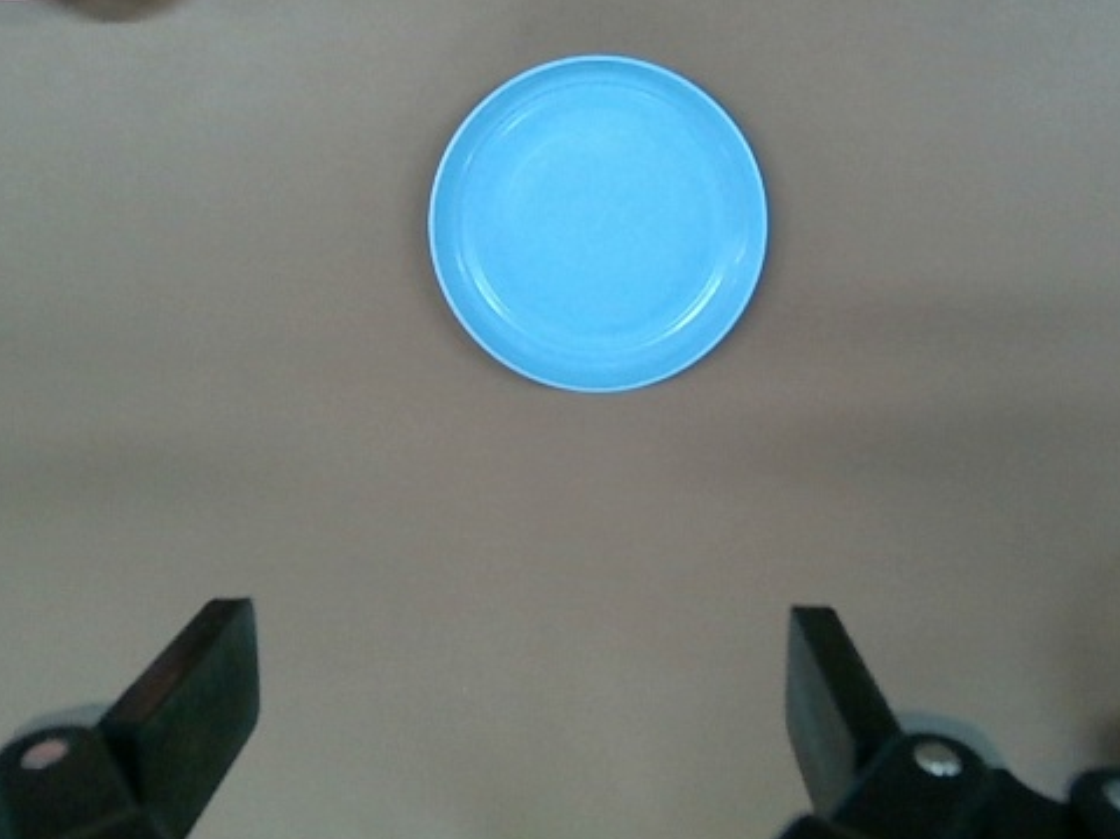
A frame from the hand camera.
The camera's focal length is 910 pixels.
(1) Let me know whether the blue plate exceeds 13 inches in width. Return a boolean.
Solution: False
(2) I'd like the distance from the camera to the blue plate. (in inches) Reply in plain English.
Solution: 21.6 inches, roughly.
